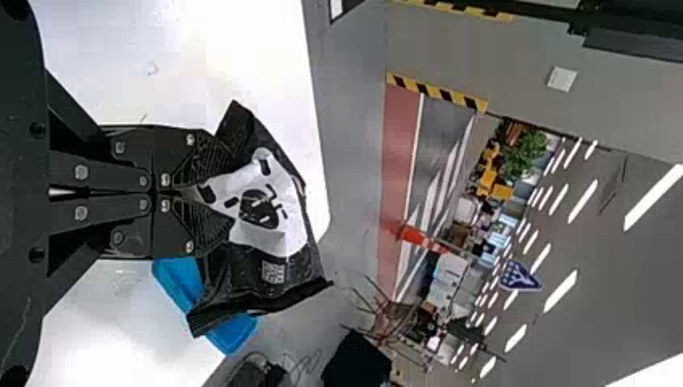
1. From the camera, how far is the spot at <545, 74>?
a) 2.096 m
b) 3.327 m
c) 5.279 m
a
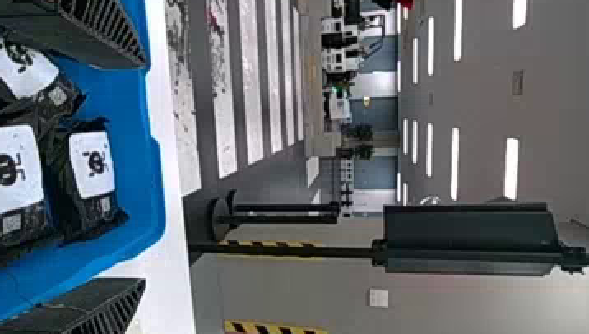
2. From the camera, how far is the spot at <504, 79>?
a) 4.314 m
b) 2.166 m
a
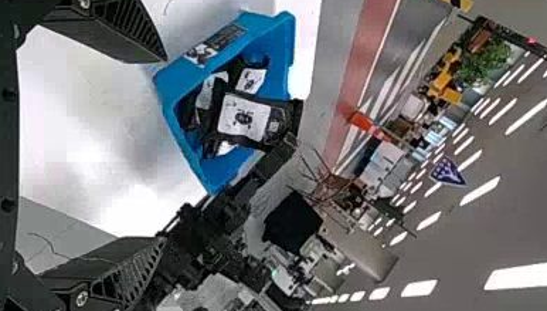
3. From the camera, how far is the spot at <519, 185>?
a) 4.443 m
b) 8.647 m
a
